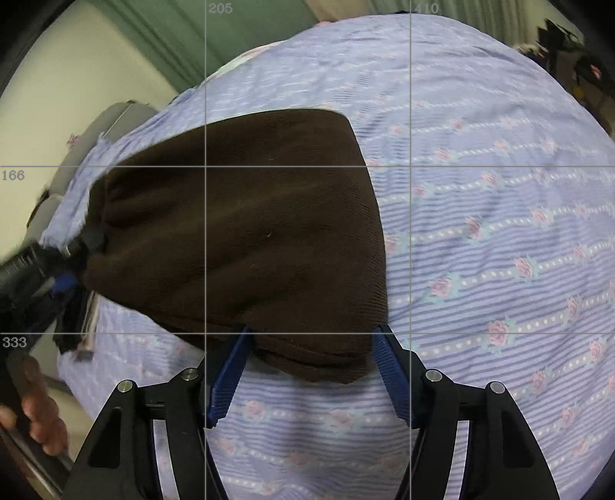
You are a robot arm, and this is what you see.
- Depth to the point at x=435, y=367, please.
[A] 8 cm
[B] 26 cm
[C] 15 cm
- C
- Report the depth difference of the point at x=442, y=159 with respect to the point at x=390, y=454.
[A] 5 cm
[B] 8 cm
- B
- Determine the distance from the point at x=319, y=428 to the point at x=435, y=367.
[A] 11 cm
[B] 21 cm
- A
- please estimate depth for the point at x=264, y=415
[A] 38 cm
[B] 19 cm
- B
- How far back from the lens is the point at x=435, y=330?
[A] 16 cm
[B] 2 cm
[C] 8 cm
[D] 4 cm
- A
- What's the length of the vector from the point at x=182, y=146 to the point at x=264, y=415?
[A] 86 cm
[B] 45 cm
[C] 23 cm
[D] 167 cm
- C
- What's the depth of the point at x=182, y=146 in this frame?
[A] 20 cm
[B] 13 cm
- B
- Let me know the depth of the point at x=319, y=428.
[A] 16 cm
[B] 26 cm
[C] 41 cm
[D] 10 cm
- A
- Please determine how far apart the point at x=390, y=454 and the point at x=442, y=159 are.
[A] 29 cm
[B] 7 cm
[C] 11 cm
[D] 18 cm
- A
